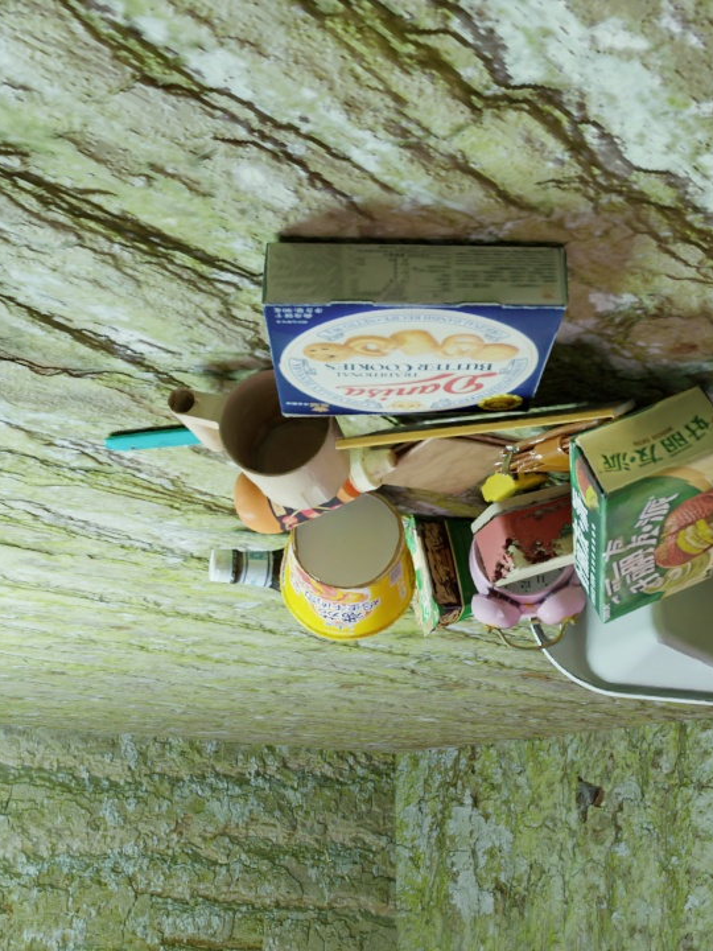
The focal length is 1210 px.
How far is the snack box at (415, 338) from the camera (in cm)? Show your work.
Edges: (263, 311), (565, 311)
Physical size ≈ 19.9 cm
Apparent size = 565 - 263 = 302 px
Distance = focal length * physical size / apparent size = 1210 * 19.9 / 302 = 79.7 cm
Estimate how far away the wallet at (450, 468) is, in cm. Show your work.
Edges: (384, 473), (495, 467)
Physical size ≈ 10.0 cm
Apparent size = sqrt((495 - 384)^2 + (473 - 467)^2) = 111 px
Distance = focal length * physical size / apparent size = 1210 * 10.0 / 111 = 109.0 cm
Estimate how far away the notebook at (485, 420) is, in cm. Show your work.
Edges: (337, 441), (632, 407)
Physical size ≈ 22.7 cm
Apparent size = sqrt((632 - 337)^2 + (441 - 407)^2) = 297 px
Distance = focal length * physical size / apparent size = 1210 * 22.7 / 297 = 92.5 cm
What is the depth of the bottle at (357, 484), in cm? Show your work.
Edges: (234, 503), (394, 467)
Physical size ≈ 14.4 cm
Apparent size = sqrt((394 - 234)^2 + (503 - 467)^2) = 164 px
Distance = focal length * physical size / apparent size = 1210 * 14.4 / 164 = 106.2 cm
